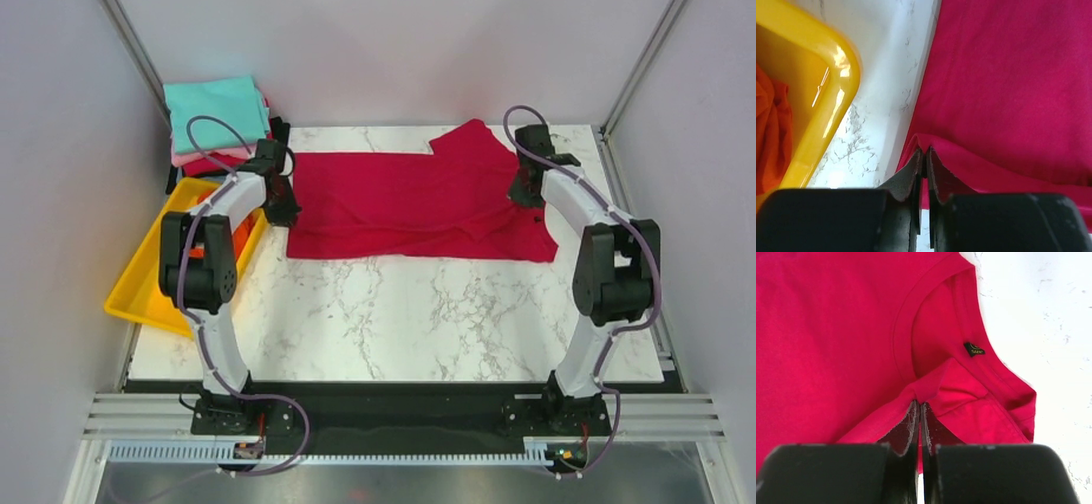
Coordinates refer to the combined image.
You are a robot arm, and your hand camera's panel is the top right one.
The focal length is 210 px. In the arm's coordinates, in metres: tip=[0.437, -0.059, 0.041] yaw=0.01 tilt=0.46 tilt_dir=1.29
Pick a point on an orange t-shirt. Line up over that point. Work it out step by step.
Orange t-shirt: at (771, 136)
Spot straight below the gripper: (921, 142)
Gap right in the picture ≈ -0.093 m
Gap up in the picture ≈ 0.023 m
Picture right, in the arm's axes = (cos(yaw), sin(yaw)) = (cos(0.01), sin(0.01)) = (1.000, 0.010)
Picture up, in the arm's axes = (-sin(yaw), cos(yaw)) = (-0.010, 1.000)
Move = gap right * picture right + gap up * picture up = -0.093 * (1.000, 0.010) + 0.023 * (-0.010, 1.000) = (-0.093, 0.022) m
Goal = tip + move = (0.437, -0.059) + (-0.093, 0.022) = (0.344, -0.037) m
Length of the move = sqrt((-0.093)^2 + 0.022^2) = 0.096 m
Lined up already (within 0.02 m)? 0.096 >= 0.02, so no
